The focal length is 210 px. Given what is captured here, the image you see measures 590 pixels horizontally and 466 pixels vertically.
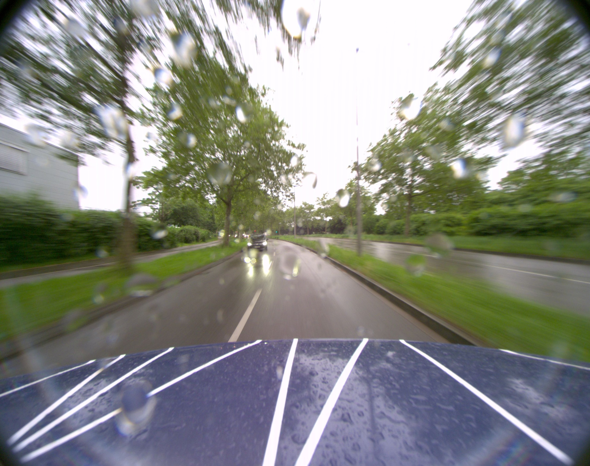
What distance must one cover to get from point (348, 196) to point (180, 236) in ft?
90.5

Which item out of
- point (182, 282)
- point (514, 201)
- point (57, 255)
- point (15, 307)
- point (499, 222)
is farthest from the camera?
point (514, 201)

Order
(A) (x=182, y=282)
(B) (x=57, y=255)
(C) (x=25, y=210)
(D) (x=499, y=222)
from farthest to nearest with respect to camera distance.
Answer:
(D) (x=499, y=222) > (B) (x=57, y=255) > (C) (x=25, y=210) > (A) (x=182, y=282)

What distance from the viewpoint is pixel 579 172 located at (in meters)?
24.3

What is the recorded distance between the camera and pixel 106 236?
1445cm

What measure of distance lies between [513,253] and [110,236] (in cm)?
2385

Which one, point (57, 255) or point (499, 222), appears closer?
point (57, 255)

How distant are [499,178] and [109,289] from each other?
46.4 metres

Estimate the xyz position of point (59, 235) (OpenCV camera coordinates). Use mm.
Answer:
(-13162, -12, 11536)

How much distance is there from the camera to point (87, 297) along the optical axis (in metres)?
5.25

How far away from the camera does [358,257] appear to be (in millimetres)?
8869

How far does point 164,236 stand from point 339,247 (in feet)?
59.4

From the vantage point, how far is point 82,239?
12.3 metres

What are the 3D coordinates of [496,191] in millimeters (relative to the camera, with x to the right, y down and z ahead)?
(28952, -6359, 29942)

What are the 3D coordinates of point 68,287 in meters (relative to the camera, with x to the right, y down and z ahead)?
(-6.84, 1.56, 6.23)

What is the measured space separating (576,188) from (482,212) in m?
9.05

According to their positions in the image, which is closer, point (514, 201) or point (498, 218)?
point (498, 218)

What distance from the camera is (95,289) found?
549 cm

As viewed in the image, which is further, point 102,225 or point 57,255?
point 102,225

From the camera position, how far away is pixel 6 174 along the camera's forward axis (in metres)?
15.6

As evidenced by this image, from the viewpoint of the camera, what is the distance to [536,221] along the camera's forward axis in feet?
58.5

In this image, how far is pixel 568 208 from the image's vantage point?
1631 cm

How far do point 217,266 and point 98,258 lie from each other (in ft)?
27.9
